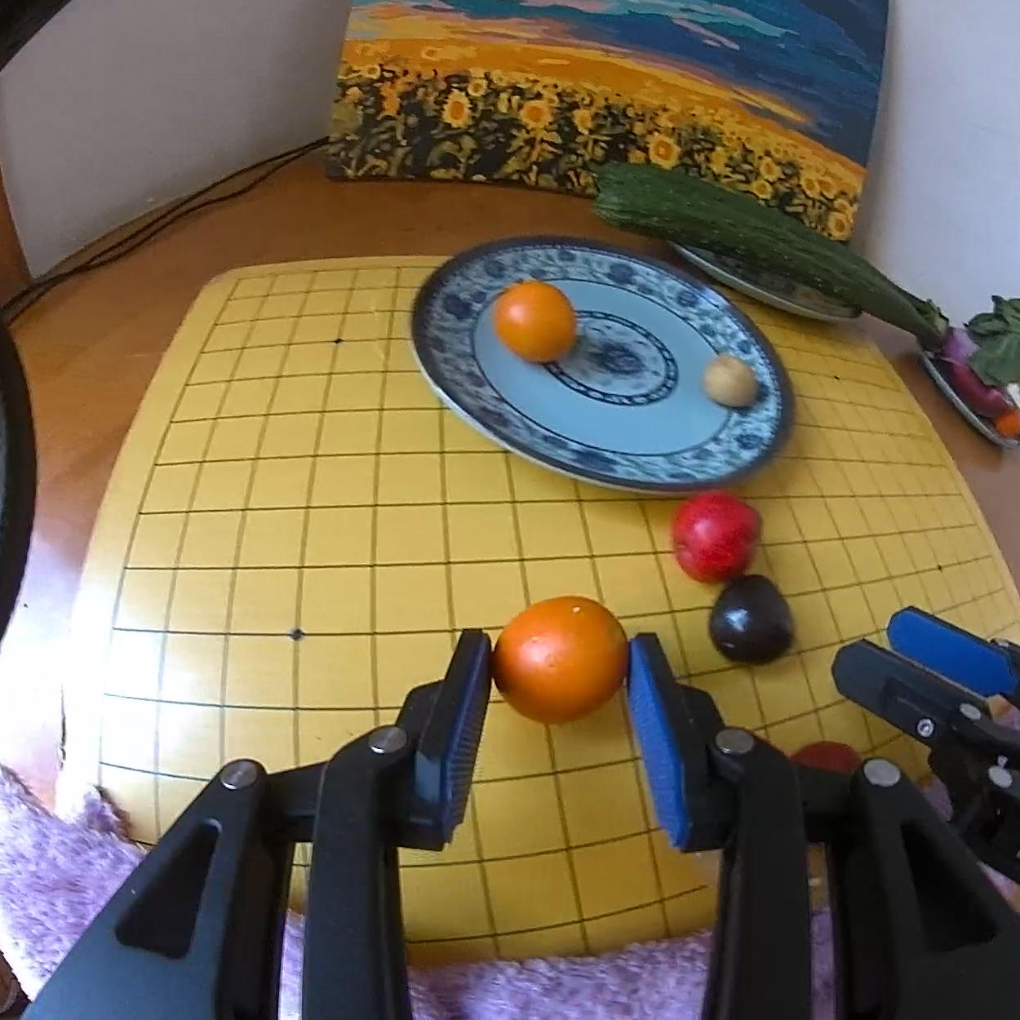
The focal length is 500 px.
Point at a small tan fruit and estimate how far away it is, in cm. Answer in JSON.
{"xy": [729, 379], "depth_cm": 20.1}
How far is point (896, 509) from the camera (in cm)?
21.5
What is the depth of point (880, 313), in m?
0.283
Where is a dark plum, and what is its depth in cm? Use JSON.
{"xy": [751, 620], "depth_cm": 13.9}
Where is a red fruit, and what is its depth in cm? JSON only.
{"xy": [716, 534], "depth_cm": 14.7}
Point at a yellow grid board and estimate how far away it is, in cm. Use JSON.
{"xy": [331, 530], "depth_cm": 15.1}
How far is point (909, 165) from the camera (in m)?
0.349
